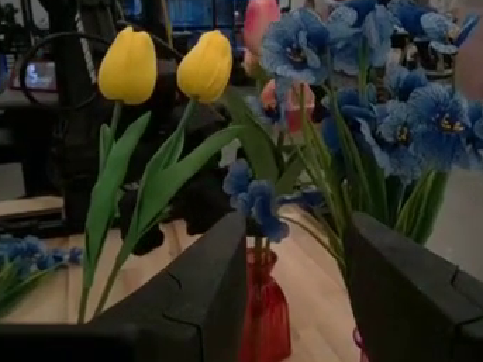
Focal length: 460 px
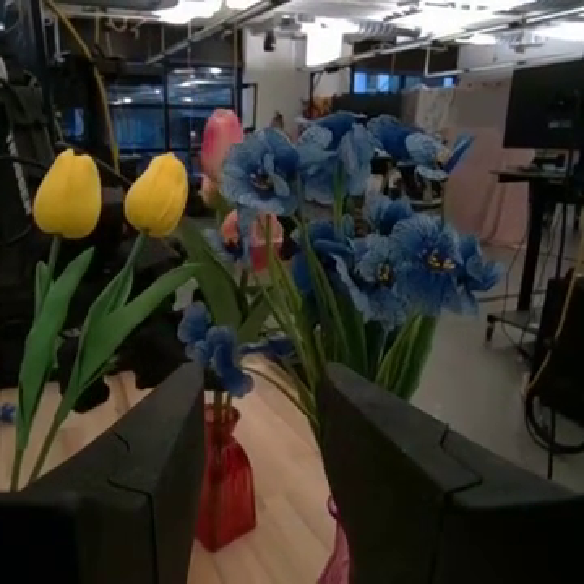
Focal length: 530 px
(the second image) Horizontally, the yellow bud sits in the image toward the left.
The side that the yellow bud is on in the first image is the left.
